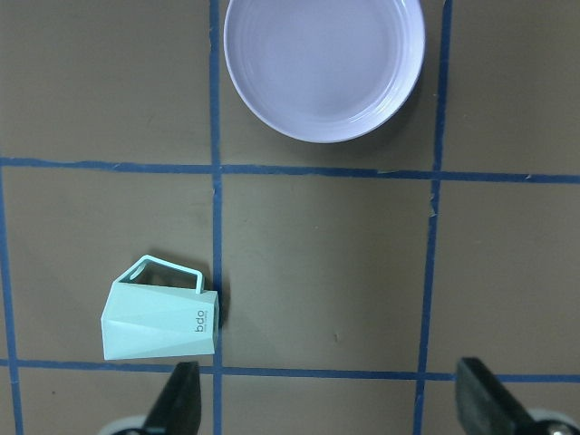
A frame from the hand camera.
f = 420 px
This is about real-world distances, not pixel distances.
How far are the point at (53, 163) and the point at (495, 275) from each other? 51.2 cm
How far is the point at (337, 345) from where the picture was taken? 49.6 cm
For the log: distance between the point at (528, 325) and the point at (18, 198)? 60.2 cm
